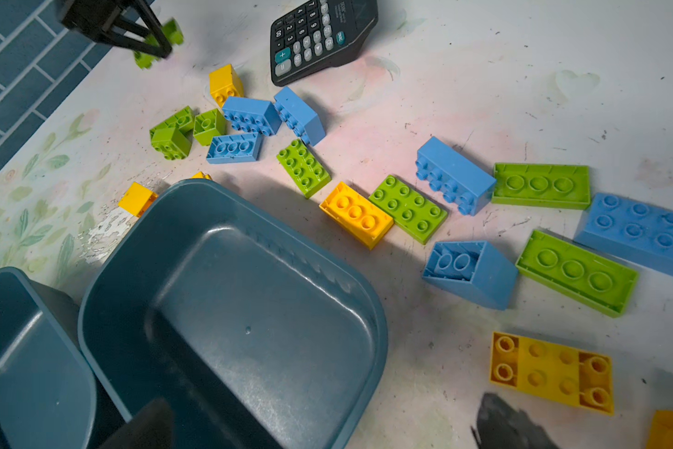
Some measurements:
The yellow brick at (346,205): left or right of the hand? right
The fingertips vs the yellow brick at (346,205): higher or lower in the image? lower
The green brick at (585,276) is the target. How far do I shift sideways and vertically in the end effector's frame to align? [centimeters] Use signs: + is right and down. +19.0, +3.4
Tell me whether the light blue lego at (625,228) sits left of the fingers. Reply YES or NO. NO
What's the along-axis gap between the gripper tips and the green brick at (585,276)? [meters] 0.118
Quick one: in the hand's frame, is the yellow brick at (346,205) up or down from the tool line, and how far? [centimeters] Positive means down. +2.2
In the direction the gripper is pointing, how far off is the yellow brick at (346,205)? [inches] 8.3
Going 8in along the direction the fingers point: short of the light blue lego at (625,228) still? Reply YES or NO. NO
